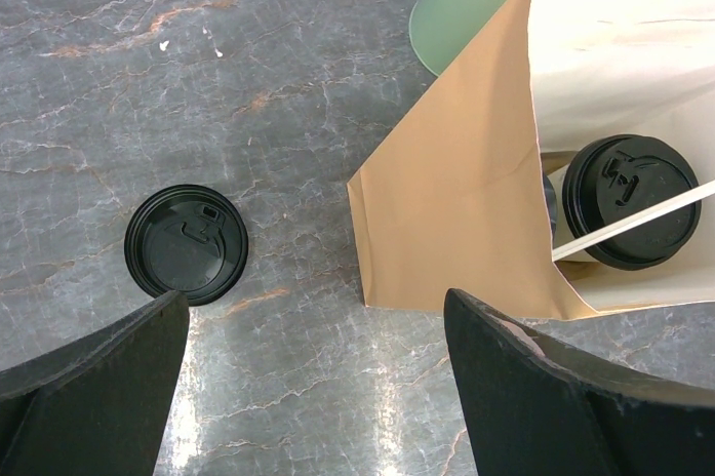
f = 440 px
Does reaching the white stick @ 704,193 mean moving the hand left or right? right
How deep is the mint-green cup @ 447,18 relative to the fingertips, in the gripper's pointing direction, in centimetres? 32.0
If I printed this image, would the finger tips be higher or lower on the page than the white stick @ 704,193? lower
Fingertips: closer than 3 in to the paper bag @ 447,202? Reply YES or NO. NO
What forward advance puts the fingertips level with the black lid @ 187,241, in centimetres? 14.1
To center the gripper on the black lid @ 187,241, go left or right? left
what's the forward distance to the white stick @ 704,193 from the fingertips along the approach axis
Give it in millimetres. 78
